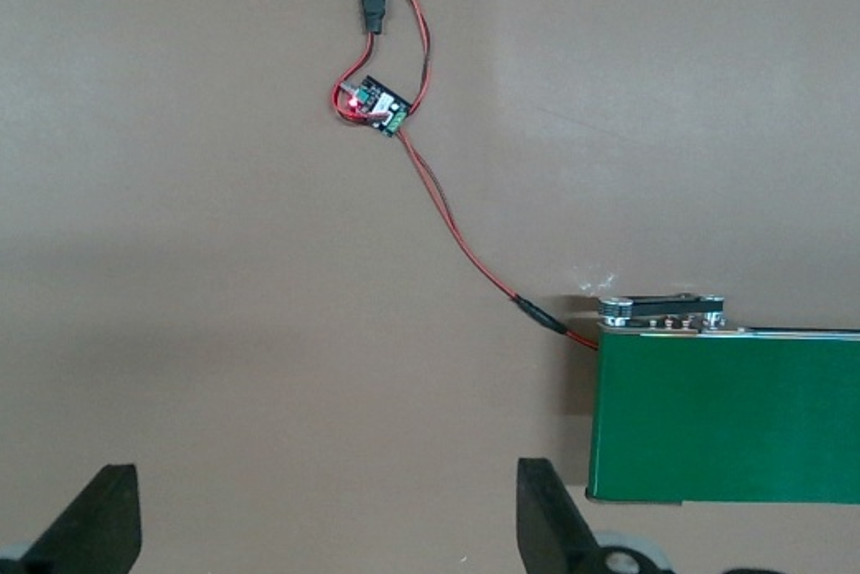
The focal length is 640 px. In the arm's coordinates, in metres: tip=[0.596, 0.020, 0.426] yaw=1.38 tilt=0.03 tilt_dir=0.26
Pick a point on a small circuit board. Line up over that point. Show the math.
Small circuit board: at (376, 101)
Where the gripper would land: (354, 245)
Offset right in the picture ≈ 0.022 m
Offset up in the picture ≈ 0.130 m
Picture right, in the arm's axes = (cos(yaw), sin(yaw)) = (cos(1.38), sin(1.38)) = (0.190, 0.982)
Picture up, in the arm's axes = (-sin(yaw), cos(yaw)) = (-0.982, 0.190)
Move = offset right × picture right + offset up × picture up = 0.022 × (0.190, 0.982) + 0.130 × (-0.982, 0.190) = (-0.123, 0.046) m
Goal = tip + move = (0.596, 0.020) + (-0.123, 0.046) = (0.473, 0.066) m
Length of the move = √((-0.123)² + 0.046²) = 0.131 m
Lined up before the move (within 0.02 m)? 0.131 ≥ 0.02, so no
